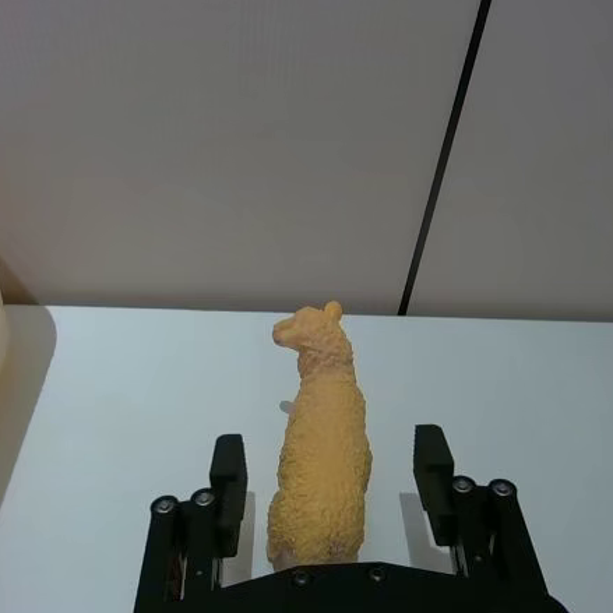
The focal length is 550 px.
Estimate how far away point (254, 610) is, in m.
0.106
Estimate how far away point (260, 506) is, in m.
0.212
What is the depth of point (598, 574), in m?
0.213
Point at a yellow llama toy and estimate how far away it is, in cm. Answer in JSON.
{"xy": [323, 432], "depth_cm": 17.0}
